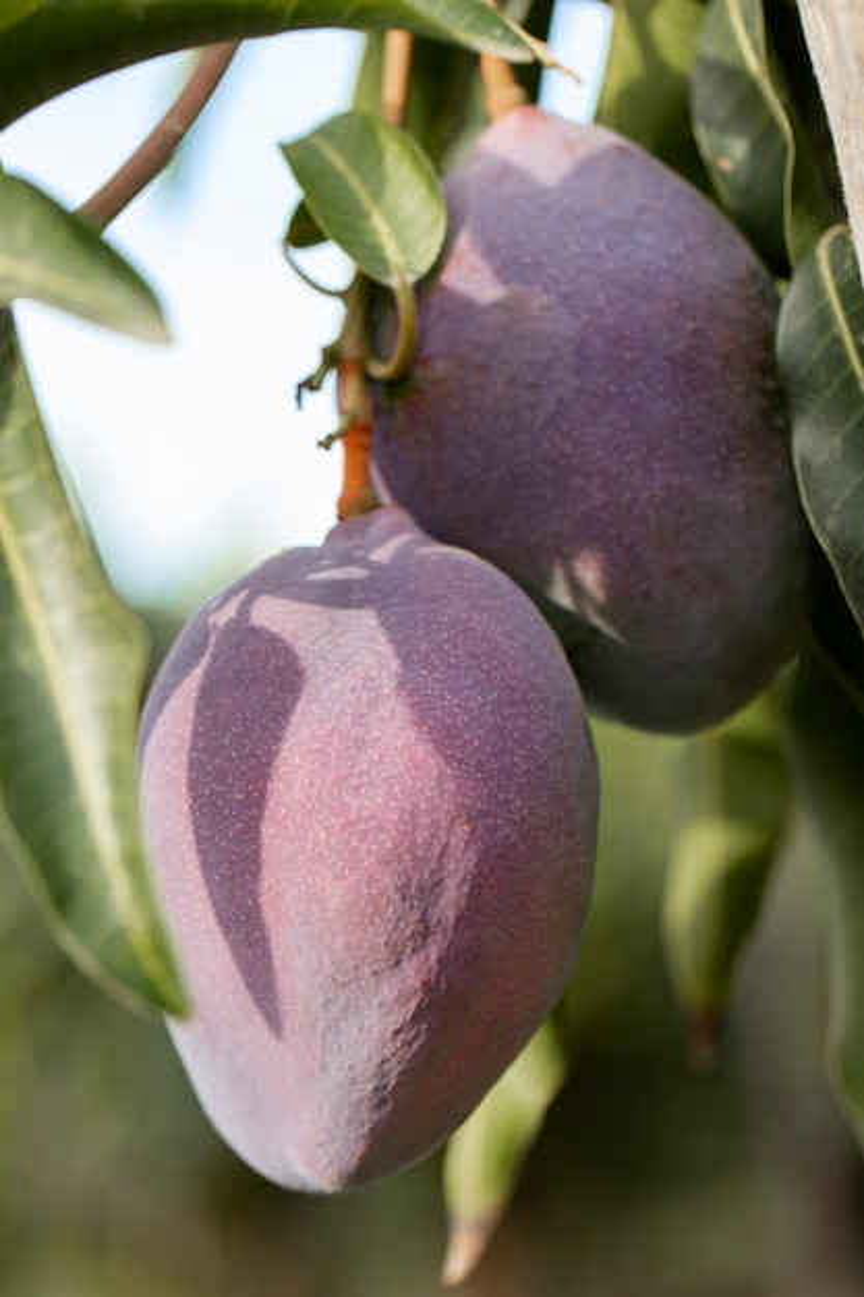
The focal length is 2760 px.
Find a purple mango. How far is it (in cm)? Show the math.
Position in the image: (365, 844)
Endpoints: (340, 1186), (390, 508)
Span in the image = sqrt((390 - 340)**2 + (1186 - 508)**2) = 680 px
True span ~ 11.7 cm
Distance from the camera = focal length * true span / span in the image = 2760 * 11.7 / 680 = 47.5 cm
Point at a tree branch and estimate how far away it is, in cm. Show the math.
Position in the image: (162, 137)
Endpoints: (96, 222), (237, 42)
Span in the image = sqrt((237 - 96)**2 + (222 - 42)**2) = 229 px
True span ~ 4.1 cm
Distance from the camera = focal length * true span / span in the image = 2760 * 4.1 / 229 = 49.4 cm
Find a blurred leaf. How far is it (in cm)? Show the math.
Position in the image: (722, 860)
Endpoints: (697, 1059), (763, 695)
Span in the image = sqrt((763 - 697)**2 + (1059 - 695)**2) = 370 px
True span ~ 9.7 cm
Distance from the camera = focal length * true span / span in the image = 2760 * 9.7 / 370 = 72.4 cm
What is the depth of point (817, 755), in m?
0.60
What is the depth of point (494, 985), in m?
0.47
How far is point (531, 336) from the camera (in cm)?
52.8
